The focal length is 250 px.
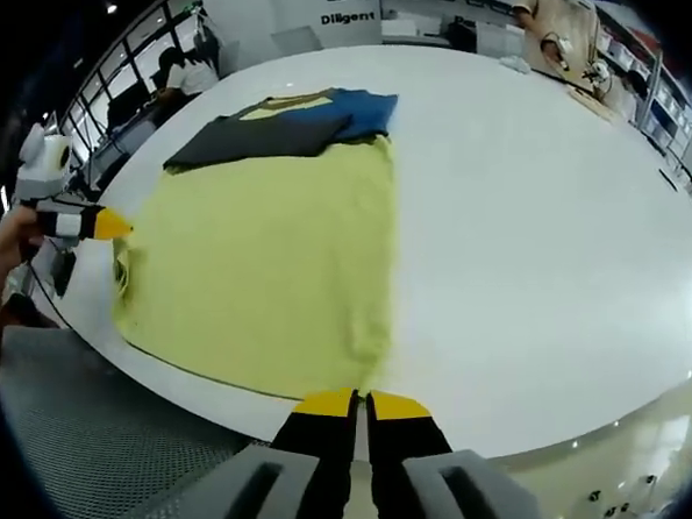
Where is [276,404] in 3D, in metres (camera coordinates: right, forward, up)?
(-0.041, 0.119, -0.082)

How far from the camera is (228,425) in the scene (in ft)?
0.373

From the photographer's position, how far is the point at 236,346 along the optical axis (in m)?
0.141

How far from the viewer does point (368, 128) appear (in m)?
0.235

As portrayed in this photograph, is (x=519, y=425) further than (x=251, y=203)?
No

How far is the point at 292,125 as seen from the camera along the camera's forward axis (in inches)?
11.11

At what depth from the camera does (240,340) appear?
0.470ft

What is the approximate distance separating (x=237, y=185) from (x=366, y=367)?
0.703 feet

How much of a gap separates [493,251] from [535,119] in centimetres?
33.9

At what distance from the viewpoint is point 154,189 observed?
0.292 m

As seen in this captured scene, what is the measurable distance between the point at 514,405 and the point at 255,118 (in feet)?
1.506

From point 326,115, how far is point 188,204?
0.665 feet

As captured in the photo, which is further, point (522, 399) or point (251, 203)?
point (251, 203)

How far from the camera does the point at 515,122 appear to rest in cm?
25.7

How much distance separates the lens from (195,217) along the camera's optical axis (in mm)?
219

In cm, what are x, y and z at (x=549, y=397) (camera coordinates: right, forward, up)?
(12.3, 9.1, -8.0)

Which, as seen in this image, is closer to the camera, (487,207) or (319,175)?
(487,207)

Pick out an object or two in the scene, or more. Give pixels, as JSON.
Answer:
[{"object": "person", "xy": [557, 22]}]
